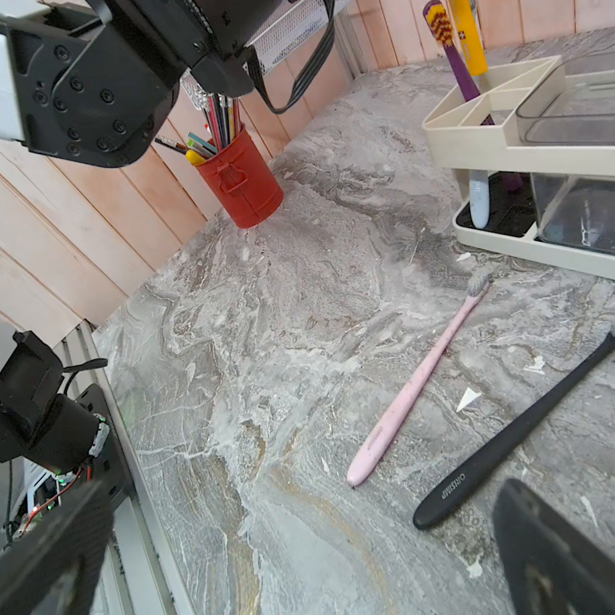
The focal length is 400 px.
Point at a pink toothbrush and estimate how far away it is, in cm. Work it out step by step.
Location: (372, 449)
Endpoints: (350, 484), (487, 273)
Apparent span = sqrt((487 - 350)^2 + (484 - 273)^2) = 252 px
Actual span ≈ 18.6 cm
Depth = focal length * actual span / apparent span = 400 * 18.6 / 252 = 29.5 cm
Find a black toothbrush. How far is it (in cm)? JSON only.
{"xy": [467, 477], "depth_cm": 23.9}
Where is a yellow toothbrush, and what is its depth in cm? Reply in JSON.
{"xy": [471, 32], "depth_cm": 28.8}
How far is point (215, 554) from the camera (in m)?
0.295
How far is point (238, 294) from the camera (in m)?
0.517
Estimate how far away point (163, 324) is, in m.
0.561
